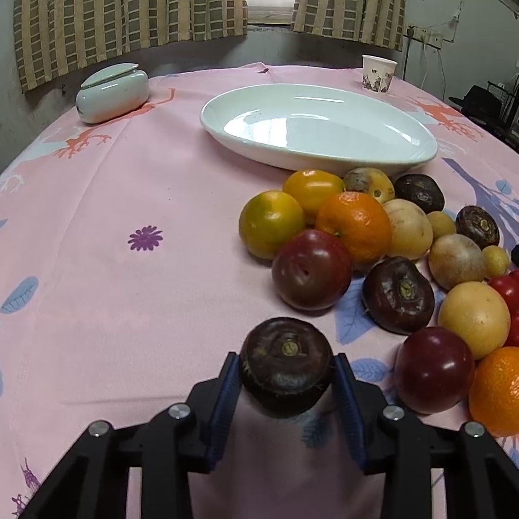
<question>Which way must the empty white oval plate at pixel (318, 127) move to reach the white lidded dish at pixel (112, 92), left or right?
Options: right | left</question>
<answer>left</answer>
<question>To put the dark purple round fruit at pixel (286, 363) at the empty white oval plate at pixel (318, 127), which way in the frame must it move? Answer with up or down.
Options: down | up</question>
<answer>up</answer>
<question>To put the dark purple round fruit at pixel (286, 363) at the white lidded dish at pixel (112, 92), which way in the frame must it move? Answer with up or down.
Options: down | up</question>
<answer>up</answer>
<question>With respect to the camera, is the dark purple round fruit at pixel (286, 363) moved farther or closer when it's brought to the empty white oval plate at pixel (318, 127)?
Options: closer | farther</question>
<answer>farther</answer>
<question>Given a maximum jaw aperture of 2 cm, is the dark purple round fruit at pixel (286, 363) too wide to be grasped between the jaws?
Options: No | Yes</question>
<answer>Yes</answer>
<question>Moving the dark purple round fruit at pixel (286, 363) toward the white lidded dish at pixel (112, 92): is that a move to the left or to the right in this view?
Options: left | right</question>
<answer>left</answer>
<question>In this wrist-camera image, is the dark purple round fruit at pixel (286, 363) closer to the camera than the white lidded dish at pixel (112, 92) or farther from it?
Options: closer | farther</question>
<answer>closer</answer>
